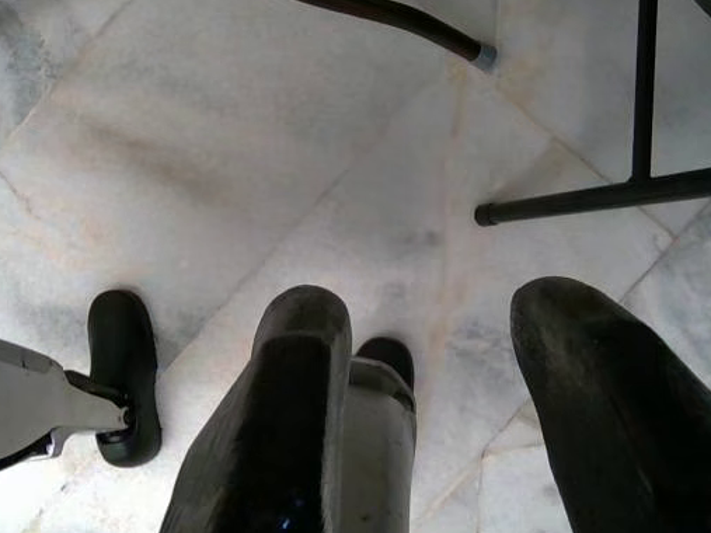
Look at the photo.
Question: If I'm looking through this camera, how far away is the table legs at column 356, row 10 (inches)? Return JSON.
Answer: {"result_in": 21.5}

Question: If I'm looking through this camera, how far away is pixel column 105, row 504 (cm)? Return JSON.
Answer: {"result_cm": 63.8}

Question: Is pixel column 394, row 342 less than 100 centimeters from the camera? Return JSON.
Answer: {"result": true}

